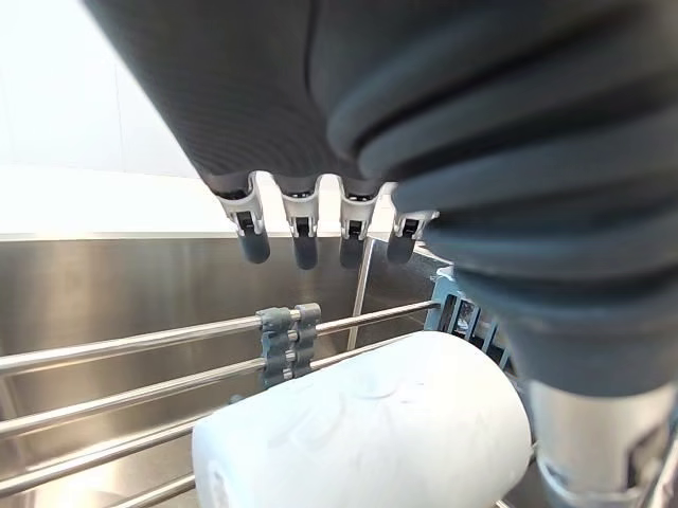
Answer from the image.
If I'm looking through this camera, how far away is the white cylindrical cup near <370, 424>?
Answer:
Depth: 3.8 in.
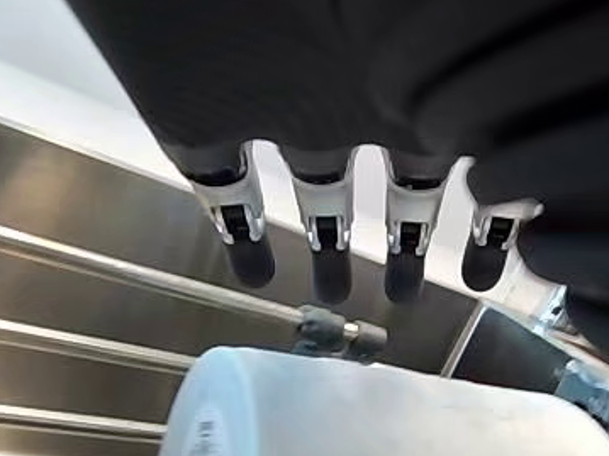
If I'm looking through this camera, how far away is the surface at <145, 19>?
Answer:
Depth: 2.9 in.
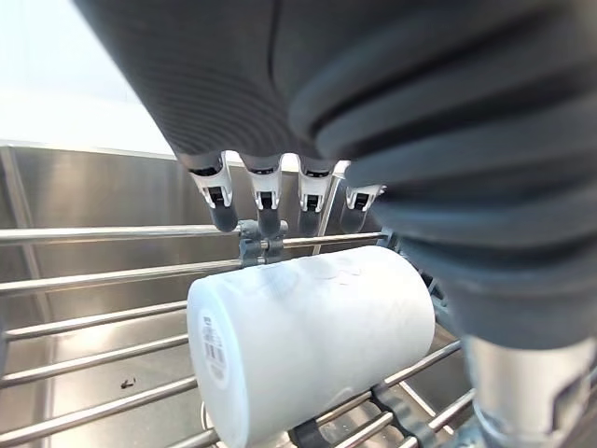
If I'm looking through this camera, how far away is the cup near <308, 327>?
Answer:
Depth: 4.1 in.
